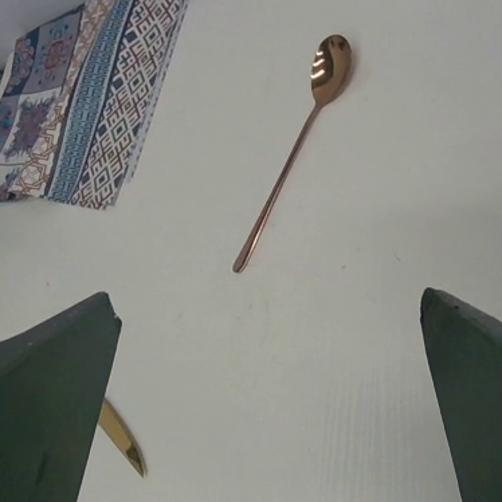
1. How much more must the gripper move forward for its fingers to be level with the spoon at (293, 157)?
9.7 inches
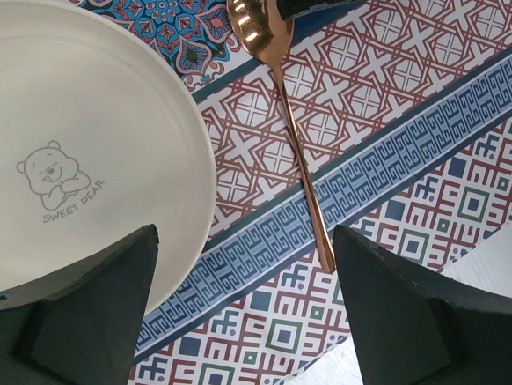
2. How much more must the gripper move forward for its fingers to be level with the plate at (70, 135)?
3.2 inches
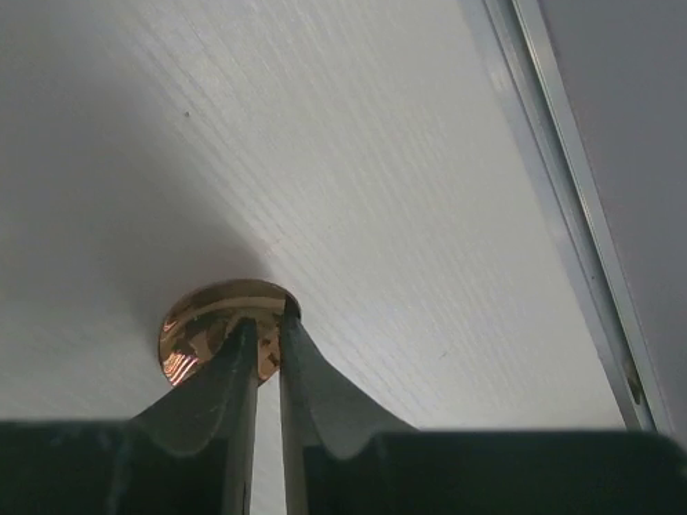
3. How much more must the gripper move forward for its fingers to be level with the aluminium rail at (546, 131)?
3.6 inches
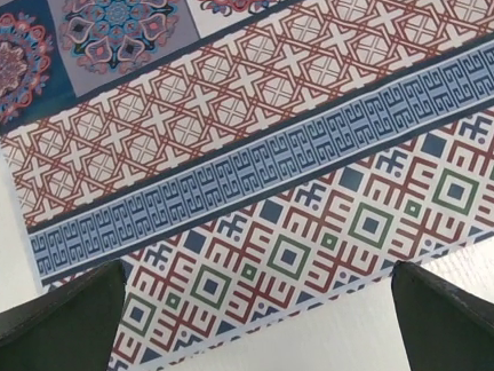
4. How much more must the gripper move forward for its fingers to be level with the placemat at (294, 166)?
6.2 inches
